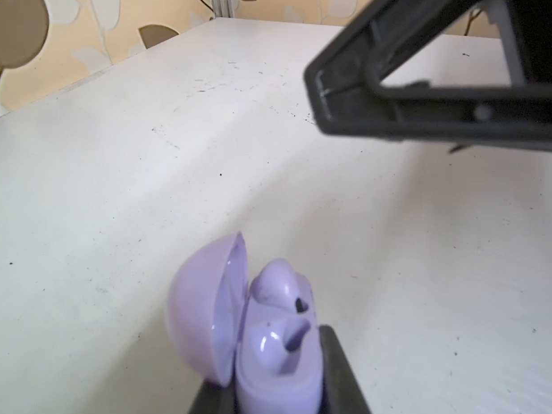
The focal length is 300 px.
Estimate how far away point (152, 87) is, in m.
0.431
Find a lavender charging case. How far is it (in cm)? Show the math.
Position in the image: (243, 334)
Edge pixels: (177, 351), (317, 329)
Size in pixels = sqrt((317 - 177)^2 + (351 - 329)^2) = 142 px
Actual size ≈ 3.6 cm
Distance from the camera = focal length * actual size / size in pixels = 300 * 3.6 / 142 = 7.6 cm
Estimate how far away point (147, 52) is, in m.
0.553
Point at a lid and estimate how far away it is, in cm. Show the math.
Position in the image: (207, 291)
Edge pixels: (193, 369), (217, 239)
Size in pixels = sqrt((217 - 193)^2 + (369 - 239)^2) = 132 px
Actual size ≈ 3.4 cm
Distance from the camera = focal length * actual size / size in pixels = 300 * 3.4 / 132 = 7.7 cm
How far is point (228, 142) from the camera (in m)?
0.312
